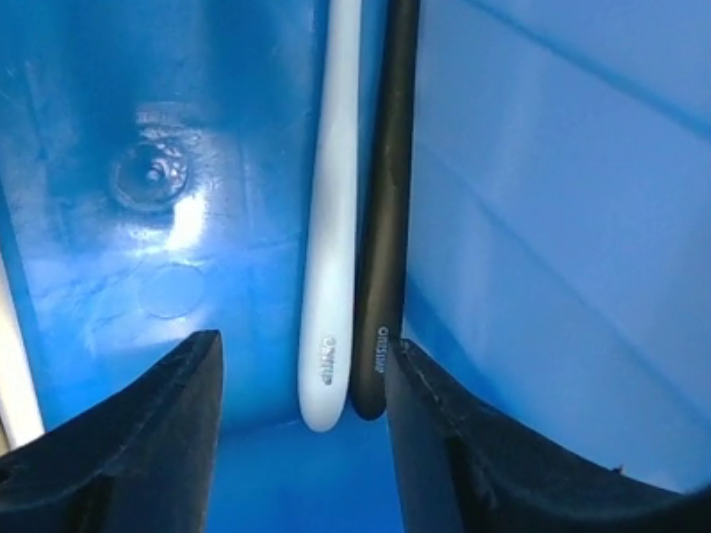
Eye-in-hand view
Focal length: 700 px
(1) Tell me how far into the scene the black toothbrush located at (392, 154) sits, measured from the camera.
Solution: In camera coordinates, the black toothbrush located at (392, 154) has a depth of 16.9 centimeters.
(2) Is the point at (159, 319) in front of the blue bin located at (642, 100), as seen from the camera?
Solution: no
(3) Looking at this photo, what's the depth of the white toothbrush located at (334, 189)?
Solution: From where the picture was taken, the white toothbrush located at (334, 189) is about 16.8 centimeters away.
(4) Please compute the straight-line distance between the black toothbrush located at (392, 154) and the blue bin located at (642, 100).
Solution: The straight-line distance between the black toothbrush located at (392, 154) and the blue bin located at (642, 100) is 7.4 centimeters.
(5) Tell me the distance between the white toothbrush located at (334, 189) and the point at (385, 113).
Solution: The point at (385, 113) lies at a distance from the white toothbrush located at (334, 189) of about 2.2 centimeters.
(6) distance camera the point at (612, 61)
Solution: Looking through the camera, the point at (612, 61) is about 10.7 centimeters away.
